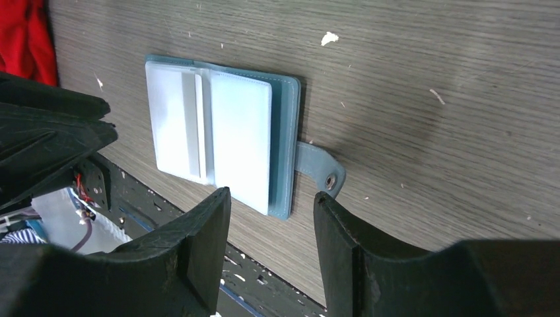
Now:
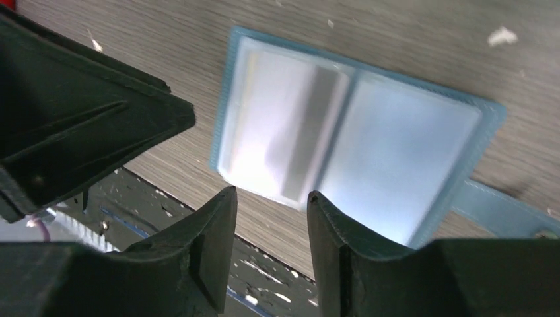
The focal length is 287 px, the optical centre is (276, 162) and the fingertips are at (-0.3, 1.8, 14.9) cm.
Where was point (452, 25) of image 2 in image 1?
[295, 34]
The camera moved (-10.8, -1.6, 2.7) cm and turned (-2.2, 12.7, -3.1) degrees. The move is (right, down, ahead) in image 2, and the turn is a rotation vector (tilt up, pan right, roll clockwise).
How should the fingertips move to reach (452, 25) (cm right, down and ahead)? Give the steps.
Same point in image 1: (295, 34)
Lens distortion: small
Corrected for the turn = (295, 34) rotated by (2.2, -12.7, 3.1) degrees = (238, 19)
Disparity in x = 238 - 452 = -214 px
Pixels from centre = 238 - 276 = -38 px
Depth = (focal length · move right - pixels from centre · move ahead) / disparity = (287 · (-10.8) - (-38) · 2.7) / (-214) = (-3099.6 - (-102.6)) / (-214) = -2997 / (-214) = 14.0 cm
Right of the camera ≈ 8.7 cm
Down from the camera ≈ -6.8 cm
Offset = (right, down, depth) - fingertips = (8.7, -6.8, 14.0) - (-0.3, 1.8, 14.9) = (9.0, -8.6, -0.9) cm
Between the fingers? no
